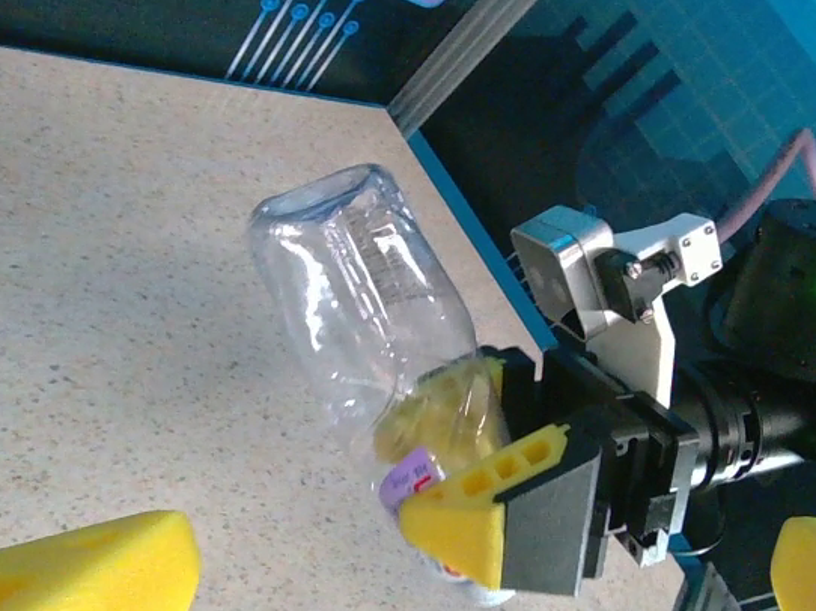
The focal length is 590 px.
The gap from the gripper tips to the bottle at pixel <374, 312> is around 0.107 metres.
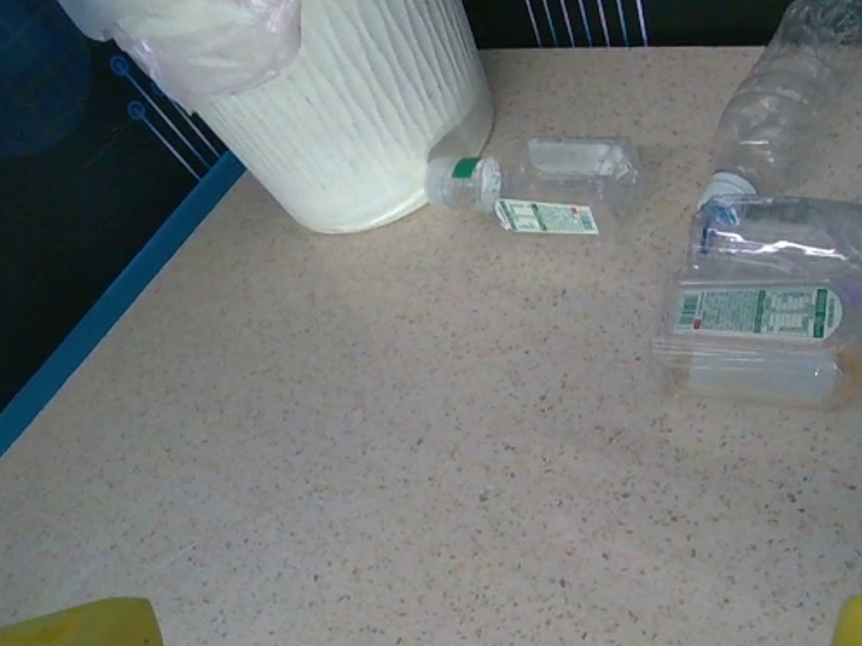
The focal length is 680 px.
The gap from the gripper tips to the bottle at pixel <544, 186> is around 0.407 metres.
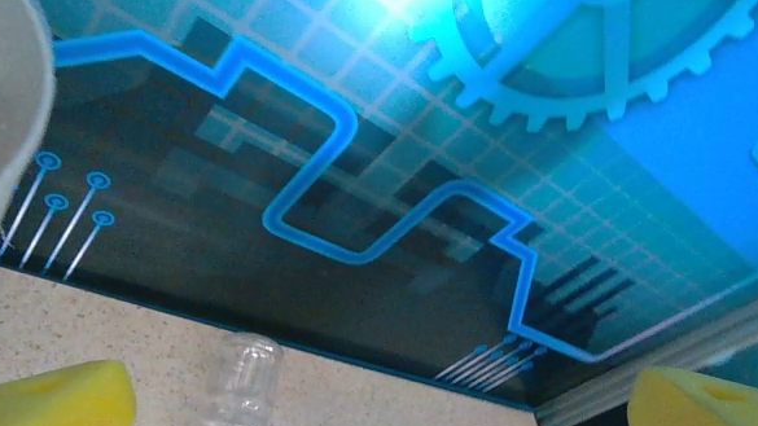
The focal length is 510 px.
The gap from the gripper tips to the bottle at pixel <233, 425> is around 0.379 metres.
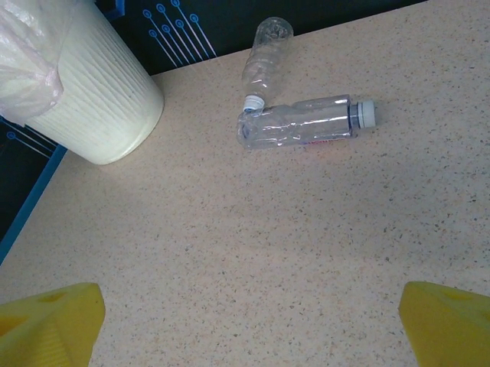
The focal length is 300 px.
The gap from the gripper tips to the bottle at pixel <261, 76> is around 0.425 metres.
